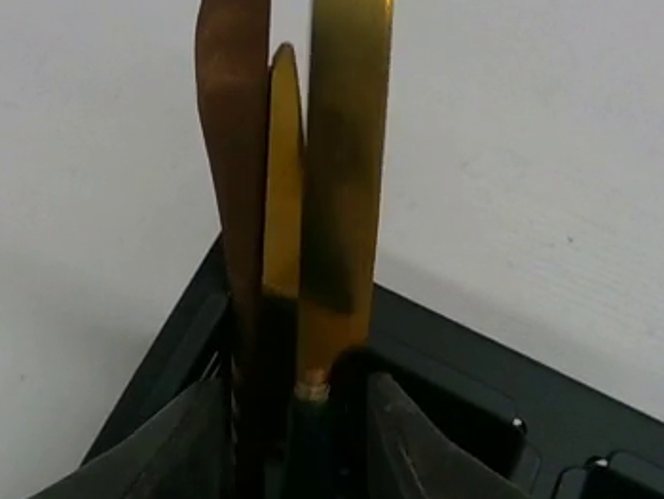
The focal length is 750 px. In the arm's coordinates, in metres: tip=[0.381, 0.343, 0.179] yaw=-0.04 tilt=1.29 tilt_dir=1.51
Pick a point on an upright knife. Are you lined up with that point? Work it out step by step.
Upright knife: pixel (346, 120)
Where the gripper would land if lowered vertically: (294, 392)
Error right in the picture ≈ 0.006 m
Error up in the picture ≈ 0.029 m
Picture right, in the arm's axes = (cos(yaw), sin(yaw)) = (cos(-0.04), sin(-0.04)) = (0.999, -0.040)
Picture up, in the arm's axes = (-sin(yaw), cos(yaw)) = (0.040, 0.999)
Move = error right × picture right + error up × picture up = 0.006 × (0.999, -0.040) + 0.029 × (0.040, 0.999) = (0.007, 0.029) m
Target = tip + move = (0.381, 0.343) + (0.007, 0.029) = (0.388, 0.372) m
Distance to move = √(0.007² + 0.029²) = 0.030 m
Lined up (within 0.02 m)? 0.030 ≥ 0.02, so no
